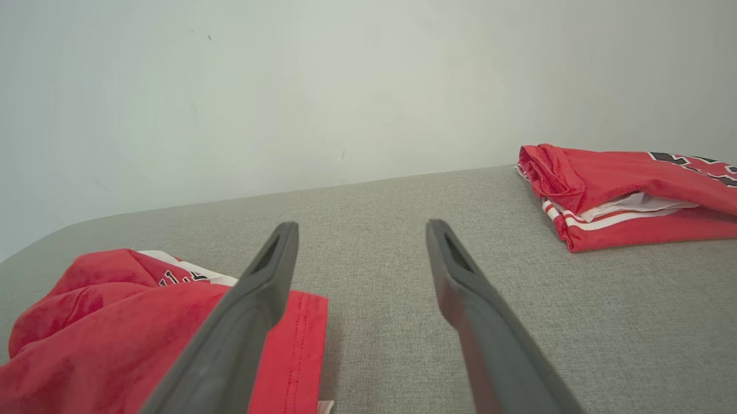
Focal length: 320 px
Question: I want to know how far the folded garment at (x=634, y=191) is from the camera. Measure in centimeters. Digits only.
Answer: 26.9

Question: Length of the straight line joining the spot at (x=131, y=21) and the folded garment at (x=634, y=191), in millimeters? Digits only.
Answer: 790

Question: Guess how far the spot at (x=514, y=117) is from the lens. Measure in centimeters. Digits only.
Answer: 56.0

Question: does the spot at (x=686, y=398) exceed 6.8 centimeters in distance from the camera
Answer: Yes

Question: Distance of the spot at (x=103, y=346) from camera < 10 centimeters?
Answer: No

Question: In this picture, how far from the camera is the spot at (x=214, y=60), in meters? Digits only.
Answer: 0.582

